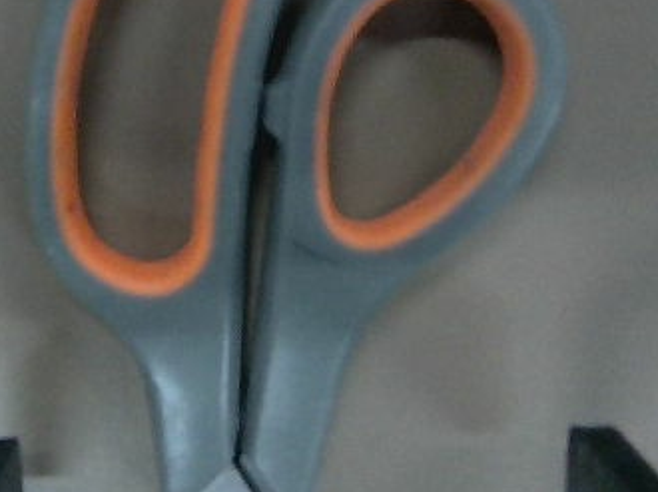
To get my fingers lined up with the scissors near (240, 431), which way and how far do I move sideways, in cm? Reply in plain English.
0.9 cm left to line up with the scissors near (240, 431).
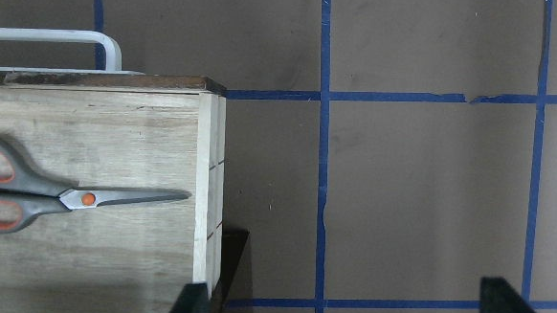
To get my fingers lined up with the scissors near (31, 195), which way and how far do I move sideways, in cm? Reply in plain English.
24.0 cm left to line up with the scissors near (31, 195).
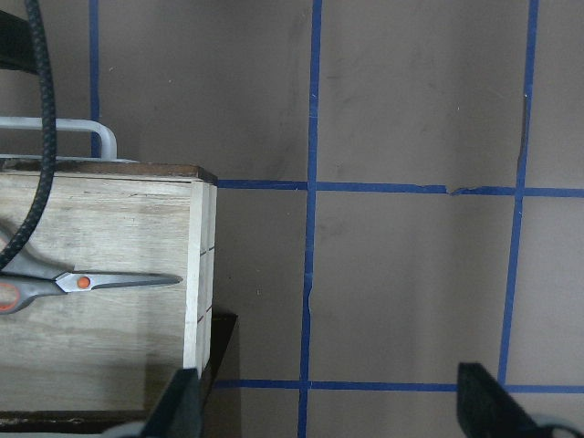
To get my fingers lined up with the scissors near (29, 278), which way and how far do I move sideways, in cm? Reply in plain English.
23.7 cm left to line up with the scissors near (29, 278).
